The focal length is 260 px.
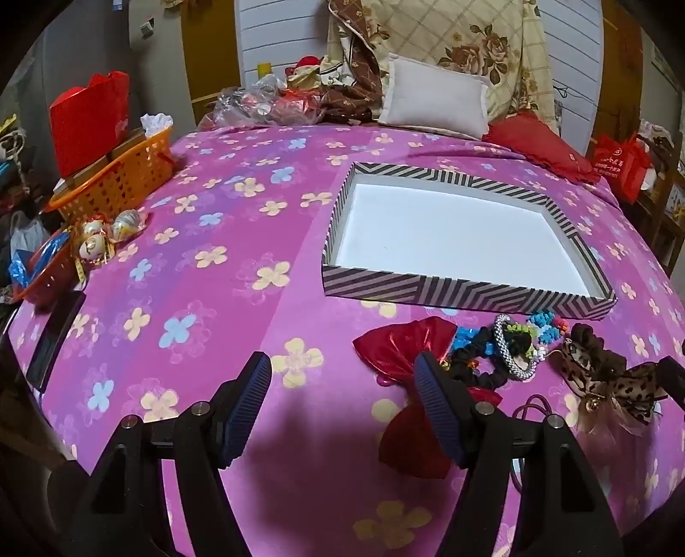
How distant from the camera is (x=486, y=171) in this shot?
450 millimetres

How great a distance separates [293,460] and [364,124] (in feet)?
3.150

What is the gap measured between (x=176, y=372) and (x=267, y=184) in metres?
0.312

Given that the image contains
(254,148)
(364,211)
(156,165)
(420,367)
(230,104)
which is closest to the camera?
(420,367)

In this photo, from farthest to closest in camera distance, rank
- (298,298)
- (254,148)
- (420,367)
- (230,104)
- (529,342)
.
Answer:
(230,104), (254,148), (298,298), (529,342), (420,367)

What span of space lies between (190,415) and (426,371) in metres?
0.091

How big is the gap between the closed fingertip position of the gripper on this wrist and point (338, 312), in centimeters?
9.0

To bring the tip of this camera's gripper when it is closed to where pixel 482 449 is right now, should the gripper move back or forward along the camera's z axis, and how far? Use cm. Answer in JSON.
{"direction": "back", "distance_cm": 7.6}

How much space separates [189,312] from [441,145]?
55.0 centimetres

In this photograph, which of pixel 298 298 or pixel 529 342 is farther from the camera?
pixel 298 298

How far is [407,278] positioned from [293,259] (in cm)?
12.3

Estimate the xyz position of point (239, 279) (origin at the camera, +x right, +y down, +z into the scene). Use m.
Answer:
(-0.102, -0.008, 0.249)

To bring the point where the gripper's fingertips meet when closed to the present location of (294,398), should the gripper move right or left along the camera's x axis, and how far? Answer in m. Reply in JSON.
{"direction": "left", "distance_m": 0.033}

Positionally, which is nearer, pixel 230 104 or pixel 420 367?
pixel 420 367

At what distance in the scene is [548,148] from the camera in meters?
0.528

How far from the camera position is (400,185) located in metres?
0.363

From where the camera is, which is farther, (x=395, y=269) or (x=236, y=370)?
(x=395, y=269)

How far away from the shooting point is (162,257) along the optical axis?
0.914 feet

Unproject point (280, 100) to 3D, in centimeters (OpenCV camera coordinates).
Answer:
(-22.8, -68.2, 76.1)

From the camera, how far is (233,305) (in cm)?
22.7

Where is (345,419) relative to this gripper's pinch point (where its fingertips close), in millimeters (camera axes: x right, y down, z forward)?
(2, 53, 29)

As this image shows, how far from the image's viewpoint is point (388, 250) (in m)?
0.269

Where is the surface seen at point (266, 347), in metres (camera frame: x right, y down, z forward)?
(-0.060, 0.047, 0.197)

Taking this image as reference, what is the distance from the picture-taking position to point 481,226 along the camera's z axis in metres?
0.302

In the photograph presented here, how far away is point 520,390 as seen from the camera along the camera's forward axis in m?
0.162

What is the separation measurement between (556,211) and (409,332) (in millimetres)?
344

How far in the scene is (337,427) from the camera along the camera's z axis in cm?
15.6
